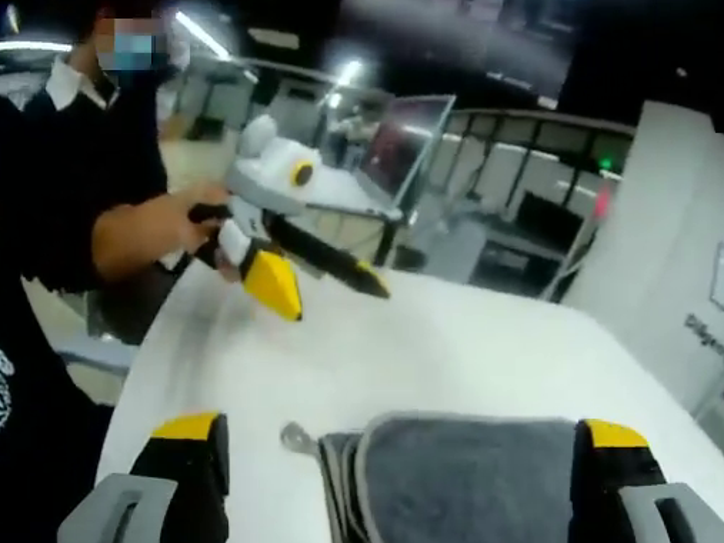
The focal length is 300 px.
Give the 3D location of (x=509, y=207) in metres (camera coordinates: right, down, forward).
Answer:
(2.089, -0.936, 3.916)

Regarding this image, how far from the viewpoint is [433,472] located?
211 millimetres

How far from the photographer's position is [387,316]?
0.485 meters

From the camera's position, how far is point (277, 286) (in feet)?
0.635

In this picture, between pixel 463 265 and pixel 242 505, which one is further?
pixel 463 265

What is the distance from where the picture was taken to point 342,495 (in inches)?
7.57

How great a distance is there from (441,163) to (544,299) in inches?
155.41

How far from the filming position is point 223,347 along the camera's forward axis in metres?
0.311

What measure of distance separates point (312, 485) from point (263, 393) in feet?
0.352

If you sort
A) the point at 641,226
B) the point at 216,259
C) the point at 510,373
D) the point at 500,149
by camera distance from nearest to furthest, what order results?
the point at 216,259 → the point at 510,373 → the point at 641,226 → the point at 500,149

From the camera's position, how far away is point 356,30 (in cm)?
53.5

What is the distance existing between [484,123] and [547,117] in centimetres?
139.4

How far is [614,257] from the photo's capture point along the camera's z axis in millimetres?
1957

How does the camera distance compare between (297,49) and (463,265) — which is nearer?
(463,265)

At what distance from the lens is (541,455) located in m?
0.246

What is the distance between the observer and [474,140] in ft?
15.643

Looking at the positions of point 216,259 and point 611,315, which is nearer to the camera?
point 216,259

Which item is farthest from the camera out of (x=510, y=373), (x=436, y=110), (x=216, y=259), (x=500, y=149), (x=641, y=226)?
(x=500, y=149)

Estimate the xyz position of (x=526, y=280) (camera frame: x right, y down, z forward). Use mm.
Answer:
(1429, 72, 2370)

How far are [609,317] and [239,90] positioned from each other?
17.315 ft

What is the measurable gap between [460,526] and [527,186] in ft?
14.204

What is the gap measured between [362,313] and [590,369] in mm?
528

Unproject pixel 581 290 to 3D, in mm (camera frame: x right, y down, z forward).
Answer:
(2000, 159, 2238)
